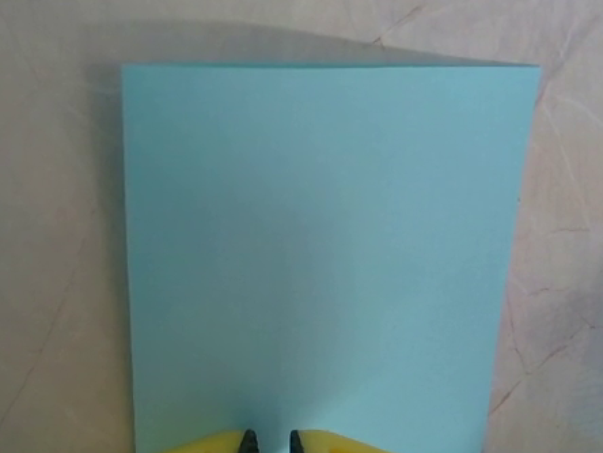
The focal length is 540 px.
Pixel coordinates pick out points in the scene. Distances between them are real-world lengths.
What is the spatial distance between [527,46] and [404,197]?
0.05 meters

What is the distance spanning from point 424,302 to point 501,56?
52 millimetres

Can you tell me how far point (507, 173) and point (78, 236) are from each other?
0.306 ft

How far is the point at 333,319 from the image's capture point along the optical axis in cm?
9.7

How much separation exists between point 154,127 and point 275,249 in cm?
2.8

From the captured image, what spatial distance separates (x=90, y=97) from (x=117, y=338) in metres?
0.03

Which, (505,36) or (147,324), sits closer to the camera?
(147,324)

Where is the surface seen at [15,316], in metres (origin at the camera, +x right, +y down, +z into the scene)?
(-0.034, 0.011, 0.060)

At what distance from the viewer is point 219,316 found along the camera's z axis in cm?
8.0

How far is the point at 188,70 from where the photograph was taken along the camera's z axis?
0.07m

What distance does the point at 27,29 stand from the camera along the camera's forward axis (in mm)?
55

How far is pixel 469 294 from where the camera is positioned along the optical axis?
4.88 inches

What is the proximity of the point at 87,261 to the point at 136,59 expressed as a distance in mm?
25

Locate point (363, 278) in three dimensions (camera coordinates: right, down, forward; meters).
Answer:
(0.011, 0.010, 0.099)

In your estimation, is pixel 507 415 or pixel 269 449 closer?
pixel 269 449

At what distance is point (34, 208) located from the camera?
5.9cm

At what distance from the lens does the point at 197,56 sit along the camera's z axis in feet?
0.22

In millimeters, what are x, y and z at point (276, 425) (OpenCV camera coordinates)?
(-5, 36, 94)

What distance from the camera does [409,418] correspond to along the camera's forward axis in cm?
12.2

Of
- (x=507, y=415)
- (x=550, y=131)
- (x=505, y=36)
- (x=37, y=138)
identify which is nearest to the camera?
(x=37, y=138)

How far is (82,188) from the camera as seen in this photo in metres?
0.06

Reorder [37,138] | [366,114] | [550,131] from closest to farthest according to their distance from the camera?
[37,138] → [366,114] → [550,131]

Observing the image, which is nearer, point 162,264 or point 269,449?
point 162,264
